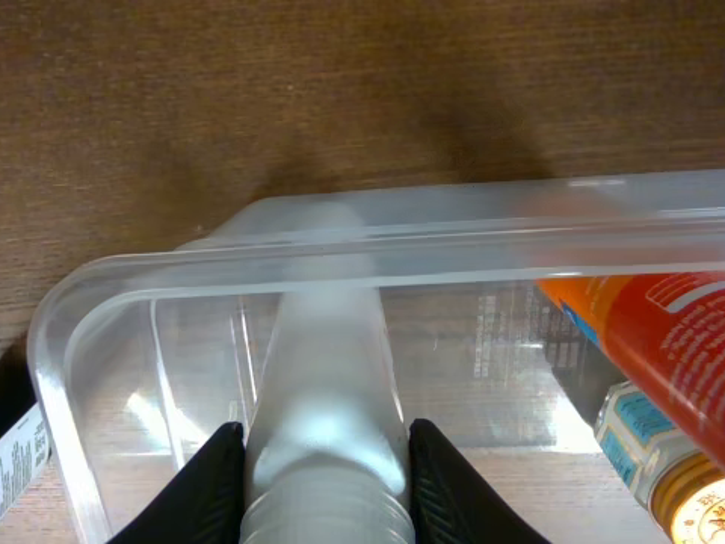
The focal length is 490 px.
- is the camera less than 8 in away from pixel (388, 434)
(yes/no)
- yes
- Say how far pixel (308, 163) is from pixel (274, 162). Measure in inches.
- Best guess: 0.5 in.
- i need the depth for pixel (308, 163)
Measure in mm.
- It's 171 mm away.
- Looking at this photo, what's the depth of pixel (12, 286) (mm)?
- About 185 mm.
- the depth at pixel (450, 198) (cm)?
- Around 17.3 cm.
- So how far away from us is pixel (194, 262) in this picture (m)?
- Its depth is about 0.078 m.
